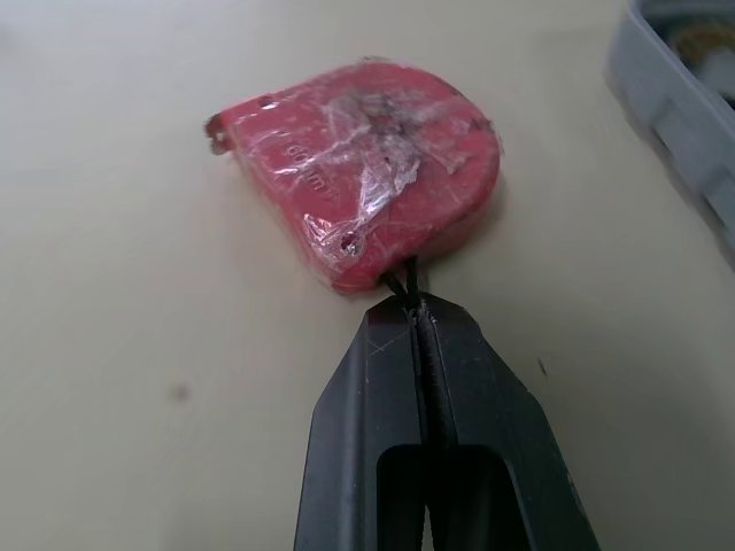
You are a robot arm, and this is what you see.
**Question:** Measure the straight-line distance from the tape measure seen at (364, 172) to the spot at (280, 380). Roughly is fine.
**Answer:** About 5 cm

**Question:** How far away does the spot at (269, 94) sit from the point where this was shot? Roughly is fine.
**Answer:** About 11 cm

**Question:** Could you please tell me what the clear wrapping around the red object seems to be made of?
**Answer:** Clear plastic film or tape

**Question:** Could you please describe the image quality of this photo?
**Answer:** The photo is rather soft and slightly blurry, with muted lighting.

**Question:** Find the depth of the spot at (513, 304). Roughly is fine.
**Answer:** About 10 cm

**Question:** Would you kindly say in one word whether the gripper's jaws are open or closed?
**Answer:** Closed

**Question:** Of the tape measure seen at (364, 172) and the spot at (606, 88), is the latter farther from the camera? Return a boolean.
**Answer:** True

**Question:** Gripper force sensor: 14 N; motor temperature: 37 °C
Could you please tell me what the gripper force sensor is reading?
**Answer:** The gripper force sensor is reading 14 N.

